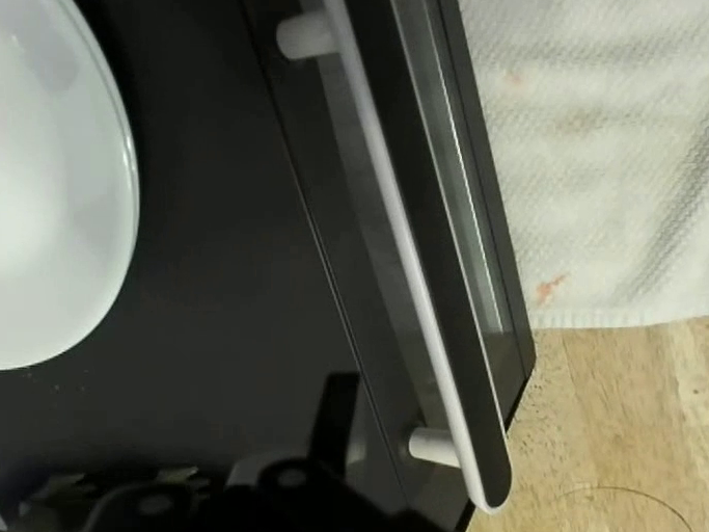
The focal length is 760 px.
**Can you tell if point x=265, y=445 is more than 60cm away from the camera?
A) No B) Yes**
A) No

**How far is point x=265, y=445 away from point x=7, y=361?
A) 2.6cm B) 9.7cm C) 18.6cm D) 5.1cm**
B) 9.7cm

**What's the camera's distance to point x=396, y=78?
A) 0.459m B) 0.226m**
B) 0.226m

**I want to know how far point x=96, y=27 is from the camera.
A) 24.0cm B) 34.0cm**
A) 24.0cm

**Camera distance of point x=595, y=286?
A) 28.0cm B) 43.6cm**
B) 43.6cm

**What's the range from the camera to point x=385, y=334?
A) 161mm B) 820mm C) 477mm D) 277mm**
D) 277mm

